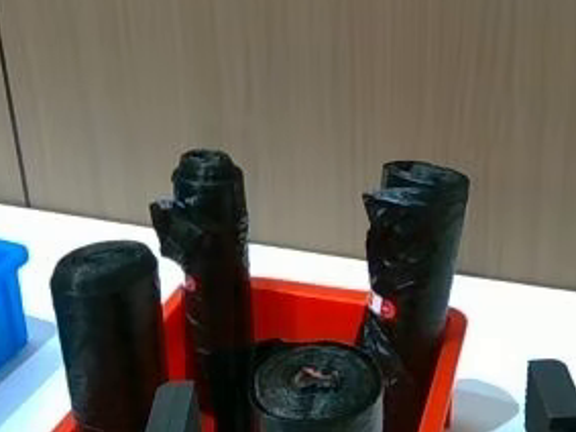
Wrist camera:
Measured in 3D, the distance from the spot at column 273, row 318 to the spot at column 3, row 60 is 387mm.
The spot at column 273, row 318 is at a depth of 515mm.
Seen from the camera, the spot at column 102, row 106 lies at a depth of 712mm.
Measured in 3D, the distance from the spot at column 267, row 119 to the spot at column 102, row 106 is 156mm.
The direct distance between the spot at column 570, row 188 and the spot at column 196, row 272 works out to 300mm.
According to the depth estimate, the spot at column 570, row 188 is 595mm from the camera.
